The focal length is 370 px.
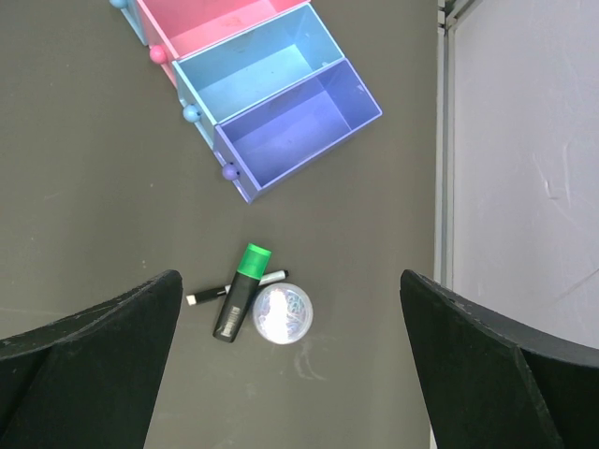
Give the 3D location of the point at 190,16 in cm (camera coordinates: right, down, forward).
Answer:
(-12.5, -24.2, 41.5)

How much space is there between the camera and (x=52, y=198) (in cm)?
37.4

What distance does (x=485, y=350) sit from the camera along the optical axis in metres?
0.084

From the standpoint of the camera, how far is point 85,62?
0.403m

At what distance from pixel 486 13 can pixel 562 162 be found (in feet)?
0.912

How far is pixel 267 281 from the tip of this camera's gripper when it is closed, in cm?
25.8

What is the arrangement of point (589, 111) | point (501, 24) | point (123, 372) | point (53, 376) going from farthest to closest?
point (501, 24) > point (589, 111) > point (123, 372) > point (53, 376)

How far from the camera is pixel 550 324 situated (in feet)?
1.184

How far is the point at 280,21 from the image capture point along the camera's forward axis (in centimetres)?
39.5

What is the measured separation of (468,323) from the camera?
9.2cm

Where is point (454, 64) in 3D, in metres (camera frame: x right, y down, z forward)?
(0.241, -0.254, 0.564)

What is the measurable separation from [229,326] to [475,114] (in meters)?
0.431

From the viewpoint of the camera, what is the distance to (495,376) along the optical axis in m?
0.079

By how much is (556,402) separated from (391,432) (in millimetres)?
418

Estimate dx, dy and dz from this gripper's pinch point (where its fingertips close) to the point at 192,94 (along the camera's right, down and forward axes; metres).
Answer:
(-0.098, -0.147, 0.199)

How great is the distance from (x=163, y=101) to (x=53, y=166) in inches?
5.28

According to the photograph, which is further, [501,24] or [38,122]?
[501,24]

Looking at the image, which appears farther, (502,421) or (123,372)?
(123,372)

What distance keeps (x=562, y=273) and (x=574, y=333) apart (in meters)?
0.057

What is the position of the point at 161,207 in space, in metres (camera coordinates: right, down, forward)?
(-0.150, -0.022, 0.398)

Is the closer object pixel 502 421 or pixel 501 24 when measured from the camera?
pixel 502 421

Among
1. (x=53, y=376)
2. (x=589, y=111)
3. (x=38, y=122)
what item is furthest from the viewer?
(x=38, y=122)

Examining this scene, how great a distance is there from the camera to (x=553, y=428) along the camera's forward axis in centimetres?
6.3

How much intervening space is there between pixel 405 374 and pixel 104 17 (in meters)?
0.545

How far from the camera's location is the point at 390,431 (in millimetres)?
419

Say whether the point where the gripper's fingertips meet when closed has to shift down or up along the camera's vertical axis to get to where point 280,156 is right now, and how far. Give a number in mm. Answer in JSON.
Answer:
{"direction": "up", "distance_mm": 104}

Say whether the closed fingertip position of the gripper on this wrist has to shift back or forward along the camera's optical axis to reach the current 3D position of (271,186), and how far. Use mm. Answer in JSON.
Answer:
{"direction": "forward", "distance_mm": 250}
